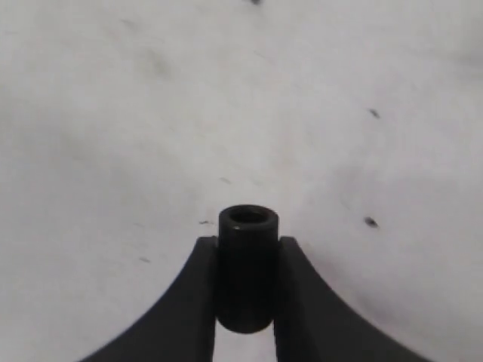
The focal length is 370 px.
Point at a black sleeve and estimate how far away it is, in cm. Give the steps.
Location: (248, 272)
Edges: (242, 333), (250, 205)
Apparent span = √((250 - 242)² + (333 - 205)²) = 128 px
Physical span ≈ 3.8 cm
Distance from the camera = focal length · physical span / apparent span = 370 · 3.8 / 128 = 11.0 cm
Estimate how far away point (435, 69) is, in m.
0.182
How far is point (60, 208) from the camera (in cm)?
24.9
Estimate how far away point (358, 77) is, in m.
0.195
